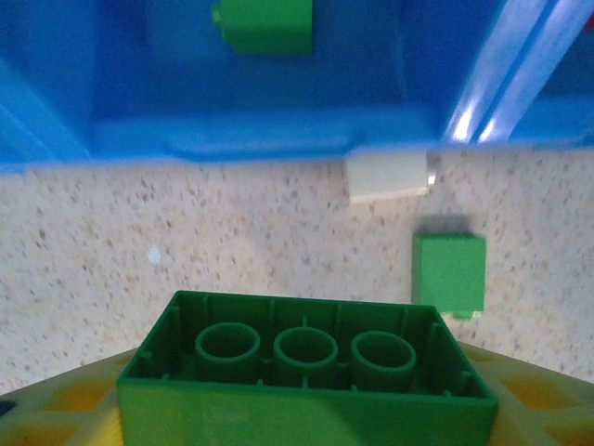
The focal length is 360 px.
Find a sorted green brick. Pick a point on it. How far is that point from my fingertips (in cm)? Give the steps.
Where the fingertips would meet: pixel (303, 361), depth: about 9.3 cm
Sorted green brick: pixel (264, 23), depth: about 15.0 cm
Forward = object depth - fingertip depth = 15.0 - 9.3 = 5.7 cm
Right of the fingertips: about -1.5 cm
Down from the fingertips: about -11.9 cm
Straight-line distance = sqrt(forward^2 + right^2 + down^2) = sqrt(5.7^2 + (-1.5)^2 + (-11.9)^2) = 13.3 cm
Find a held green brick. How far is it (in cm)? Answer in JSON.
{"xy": [306, 376], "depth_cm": 6.8}
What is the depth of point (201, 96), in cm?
18.3
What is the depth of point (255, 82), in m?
0.182
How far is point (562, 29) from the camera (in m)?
0.091
